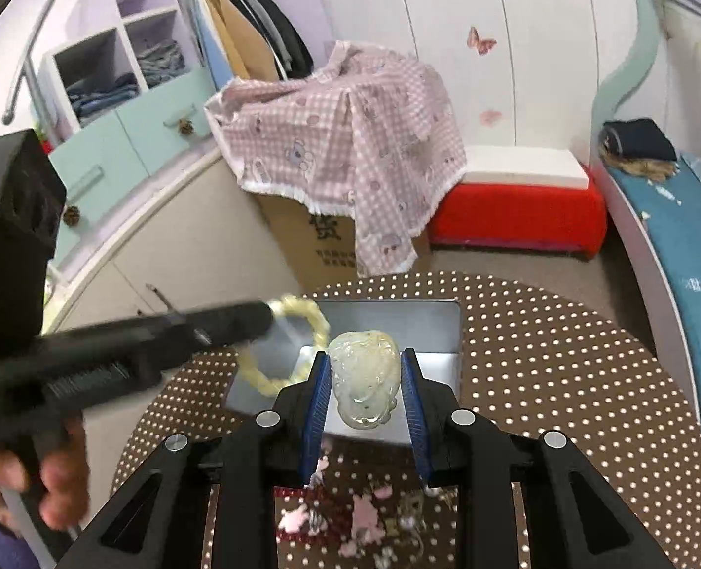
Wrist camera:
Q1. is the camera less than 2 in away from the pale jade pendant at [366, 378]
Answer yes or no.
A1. No

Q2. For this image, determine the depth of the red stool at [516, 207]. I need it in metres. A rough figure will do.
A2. 1.02 m

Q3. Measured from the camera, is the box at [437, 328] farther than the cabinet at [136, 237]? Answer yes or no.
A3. No

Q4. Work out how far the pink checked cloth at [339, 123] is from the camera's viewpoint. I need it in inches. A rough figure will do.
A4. 25 in

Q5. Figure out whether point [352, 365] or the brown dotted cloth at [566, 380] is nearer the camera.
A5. Point [352, 365]

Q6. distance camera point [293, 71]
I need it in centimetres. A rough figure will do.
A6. 102 cm

